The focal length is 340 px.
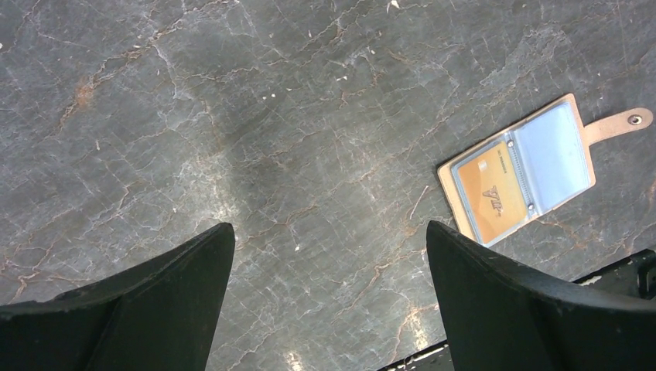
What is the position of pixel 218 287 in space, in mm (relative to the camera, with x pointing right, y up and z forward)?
(-44, -38, 127)

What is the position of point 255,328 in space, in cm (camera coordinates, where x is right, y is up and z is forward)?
(-7.1, -13.0, 30.7)

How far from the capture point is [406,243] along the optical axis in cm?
32.1

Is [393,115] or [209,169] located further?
[393,115]

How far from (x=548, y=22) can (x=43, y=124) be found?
0.425 m

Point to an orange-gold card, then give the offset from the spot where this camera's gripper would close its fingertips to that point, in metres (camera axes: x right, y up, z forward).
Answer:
(488, 192), offset (0.149, 0.013, 0.167)

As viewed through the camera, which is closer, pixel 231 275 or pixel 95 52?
pixel 95 52

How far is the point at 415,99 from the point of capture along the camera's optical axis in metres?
0.293

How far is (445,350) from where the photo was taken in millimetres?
358

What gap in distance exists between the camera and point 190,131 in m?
0.260

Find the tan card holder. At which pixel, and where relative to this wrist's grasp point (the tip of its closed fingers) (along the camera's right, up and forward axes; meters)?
(522,170), offset (0.185, 0.034, 0.172)

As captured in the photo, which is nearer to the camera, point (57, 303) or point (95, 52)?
point (57, 303)

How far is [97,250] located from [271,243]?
137mm

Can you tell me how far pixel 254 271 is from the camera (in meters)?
0.295

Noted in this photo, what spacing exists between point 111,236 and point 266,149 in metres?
0.141

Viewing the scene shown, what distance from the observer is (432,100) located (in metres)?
0.296

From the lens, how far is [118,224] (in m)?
0.263

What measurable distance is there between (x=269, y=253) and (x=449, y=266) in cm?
20.4

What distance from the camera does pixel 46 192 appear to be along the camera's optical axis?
0.248 meters
